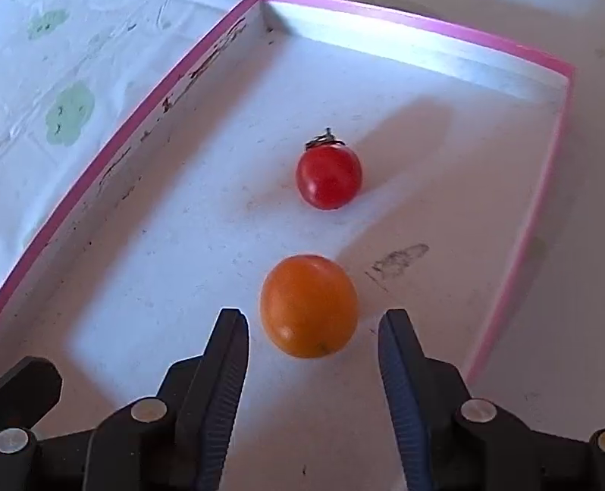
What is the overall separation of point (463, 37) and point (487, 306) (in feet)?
0.427

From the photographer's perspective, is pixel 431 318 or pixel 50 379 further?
pixel 431 318

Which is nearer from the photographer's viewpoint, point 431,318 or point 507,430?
point 507,430

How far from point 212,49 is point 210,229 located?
4.21 inches

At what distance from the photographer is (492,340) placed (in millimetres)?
169

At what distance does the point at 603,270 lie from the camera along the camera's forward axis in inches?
6.64

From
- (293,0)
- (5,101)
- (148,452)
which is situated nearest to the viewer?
(148,452)

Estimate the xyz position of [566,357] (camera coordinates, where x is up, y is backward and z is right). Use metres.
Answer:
(-0.046, -0.159, 0.103)

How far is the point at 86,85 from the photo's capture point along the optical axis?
0.305 m

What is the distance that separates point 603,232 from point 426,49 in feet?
0.420

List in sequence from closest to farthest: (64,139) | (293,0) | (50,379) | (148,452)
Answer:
(148,452) < (50,379) < (293,0) < (64,139)

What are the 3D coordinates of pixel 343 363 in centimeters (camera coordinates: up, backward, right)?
(-4.5, -17.5, 1.6)

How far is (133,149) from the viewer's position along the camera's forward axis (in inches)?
8.96

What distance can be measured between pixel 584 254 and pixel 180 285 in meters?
0.178

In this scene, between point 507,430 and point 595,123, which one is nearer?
point 507,430

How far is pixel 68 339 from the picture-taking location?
20.4 cm

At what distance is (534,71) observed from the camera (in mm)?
189

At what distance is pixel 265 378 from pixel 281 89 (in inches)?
6.02

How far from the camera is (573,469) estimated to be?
6.6 cm

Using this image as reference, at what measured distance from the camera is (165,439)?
0.247ft

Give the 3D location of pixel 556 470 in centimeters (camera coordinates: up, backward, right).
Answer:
(-4.1, -6.7, 4.5)

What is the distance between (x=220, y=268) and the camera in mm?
204

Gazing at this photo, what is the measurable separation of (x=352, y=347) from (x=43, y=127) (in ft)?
0.888
